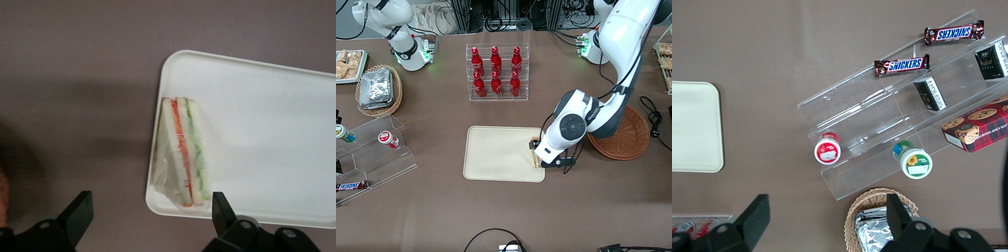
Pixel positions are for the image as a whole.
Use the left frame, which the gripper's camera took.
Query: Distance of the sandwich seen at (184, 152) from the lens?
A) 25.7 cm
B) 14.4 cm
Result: A
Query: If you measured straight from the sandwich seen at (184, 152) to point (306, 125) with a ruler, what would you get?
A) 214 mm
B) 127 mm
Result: A
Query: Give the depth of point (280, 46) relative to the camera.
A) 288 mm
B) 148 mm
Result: A
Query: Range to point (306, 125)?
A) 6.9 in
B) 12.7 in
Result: B
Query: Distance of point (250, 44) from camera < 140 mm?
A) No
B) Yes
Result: A
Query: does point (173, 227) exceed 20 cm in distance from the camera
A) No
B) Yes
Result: B
